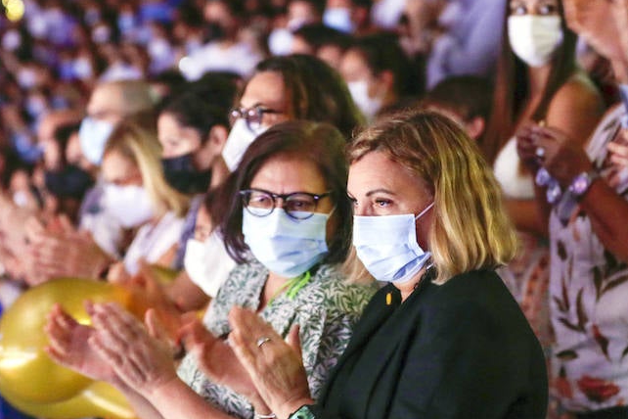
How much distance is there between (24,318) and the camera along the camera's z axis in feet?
24.6

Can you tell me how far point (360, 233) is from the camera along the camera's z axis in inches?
187

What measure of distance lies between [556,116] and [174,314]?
3.62 ft

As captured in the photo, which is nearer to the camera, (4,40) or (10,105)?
(10,105)

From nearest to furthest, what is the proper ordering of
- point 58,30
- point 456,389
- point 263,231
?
point 456,389 → point 263,231 → point 58,30

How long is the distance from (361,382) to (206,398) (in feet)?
3.41

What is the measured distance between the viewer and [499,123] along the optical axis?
803cm

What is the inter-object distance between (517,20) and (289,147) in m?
2.01

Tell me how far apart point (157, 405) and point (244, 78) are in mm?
3072

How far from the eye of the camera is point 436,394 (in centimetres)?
429

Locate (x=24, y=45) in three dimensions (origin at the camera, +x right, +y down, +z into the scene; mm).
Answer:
(-3103, -1761, 31608)

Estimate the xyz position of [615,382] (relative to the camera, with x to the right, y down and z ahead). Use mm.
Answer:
(660, 378, 6393)

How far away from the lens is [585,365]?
6493 millimetres

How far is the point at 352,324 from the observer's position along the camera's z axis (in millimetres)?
5458

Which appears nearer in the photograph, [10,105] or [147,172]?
[147,172]

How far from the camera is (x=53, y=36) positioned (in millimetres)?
32284

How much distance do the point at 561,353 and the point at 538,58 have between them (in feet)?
4.30

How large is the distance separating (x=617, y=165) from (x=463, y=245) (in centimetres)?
205

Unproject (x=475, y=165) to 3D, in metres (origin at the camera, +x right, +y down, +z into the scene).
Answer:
(0.26, -0.07, 4.74)

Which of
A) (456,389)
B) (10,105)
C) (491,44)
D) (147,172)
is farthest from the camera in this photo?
(10,105)

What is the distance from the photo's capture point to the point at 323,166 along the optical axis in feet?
19.0

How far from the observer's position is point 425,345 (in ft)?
14.4

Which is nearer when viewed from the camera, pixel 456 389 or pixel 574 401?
pixel 456 389
